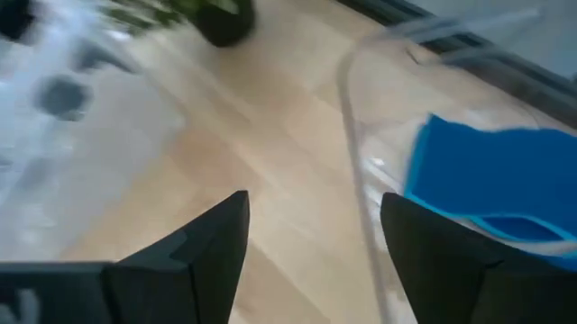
What's the depth of the point at (456, 278) in this frame (m)? Reply in plain English.
The point at (456, 278) appears at a camera distance of 0.066 meters.
How much distance separates the camera from the bin at pixel (361, 194) (m)? Reply in plain English.
The distance between the lens and the bin at pixel (361, 194) is 0.242 meters.
At what distance from the camera does the blue sponge at pixel (488, 180) appear (m)? Reply in plain English.
The depth of the blue sponge at pixel (488, 180) is 0.211 meters.
Of the point at (309, 21) and the point at (460, 54), which has the smaller depth? Reply in plain English.
In this photo, of the point at (309, 21) and the point at (460, 54), the one closer to the camera is the point at (460, 54).
How far from the camera would you say the point at (409, 42) is (m)? Reply in plain English.
The z-distance from the camera to the point at (409, 42) is 0.273 meters.
Which lies at a shorter distance from the camera: the point at (141, 119) or the point at (309, 136)? Reply in plain English.
When the point at (141, 119) and the point at (309, 136) are compared by distance to the camera, the closer is the point at (309, 136).
